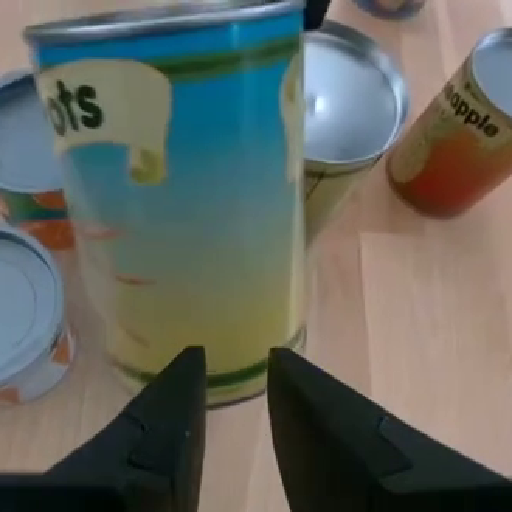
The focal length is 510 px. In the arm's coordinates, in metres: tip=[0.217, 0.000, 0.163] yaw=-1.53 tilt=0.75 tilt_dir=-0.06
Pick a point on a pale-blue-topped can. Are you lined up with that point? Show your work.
Pale-blue-topped can: pixel (168, 83)
Going straight down, the gripper lands at: (176, 436)
Offset right in the picture ≈ -0.017 m
Offset up in the picture ≈ 0.048 m
Picture right, in the arm's axes = (cos(yaw), sin(yaw)) = (cos(-1.53), sin(-1.53)) = (0.041, -0.999)
Picture up, in the arm's axes = (-sin(yaw), cos(yaw)) = (0.999, 0.041)
Move = offset right × picture right + offset up × picture up = -0.017 × (0.041, -0.999) + 0.048 × (0.999, 0.041) = (0.047, 0.019) m
New position = tip + move = (0.217, 0.000) + (0.047, 0.019) = (0.264, 0.019) m
Length of the move = √(0.047² + 0.019²) = 0.051 m
Lined up (within 0.02 m)? 0.051 ≥ 0.02, so no
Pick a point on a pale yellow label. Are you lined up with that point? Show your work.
Pale yellow label: pixel (106, 95)
Going straight down, the gripper lands at: (176, 436)
Offset right in the picture ≈ -0.029 m
Offset up in the picture ≈ 0.047 m
Picture right, in the arm's axes = (cos(yaw), sin(yaw)) = (cos(-1.53), sin(-1.53)) = (0.041, -0.999)
Picture up, in the arm's axes = (-sin(yaw), cos(yaw)) = (0.999, 0.041)
Move = offset right × picture right + offset up × picture up = -0.029 × (0.041, -0.999) + 0.047 × (0.999, 0.041) = (0.046, 0.031) m
New position = tip + move = (0.217, 0.000) + (0.046, 0.031) = (0.263, 0.031) m
Length of the move = √(0.046² + 0.031²) = 0.055 m
Lined up (within 0.02 m)? 0.055 ≥ 0.02, so no
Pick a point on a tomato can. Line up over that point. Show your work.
Tomato can: pixel (2, 132)
Going straight down, the gripper lands at: (176, 436)
Offset right in the picture ≈ -0.084 m
Offset up in the picture ≈ 0.117 m
Picture right, in the arm's axes = (cos(yaw), sin(yaw)) = (cos(-1.53), sin(-1.53)) = (0.041, -0.999)
Picture up, in the arm's axes = (-sin(yaw), cos(yaw)) = (0.999, 0.041)
Move = offset right × picture right + offset up × picture up = -0.084 × (0.041, -0.999) + 0.117 × (0.999, 0.041) = (0.113, 0.089) m
New position = tip + move = (0.217, 0.000) + (0.113, 0.089) = (0.330, 0.089) m
Length of the move = √(0.113² + 0.089²) = 0.144 m
Lined up to begin with (within 0.02 m)? 0.144 ≥ 0.02, so no
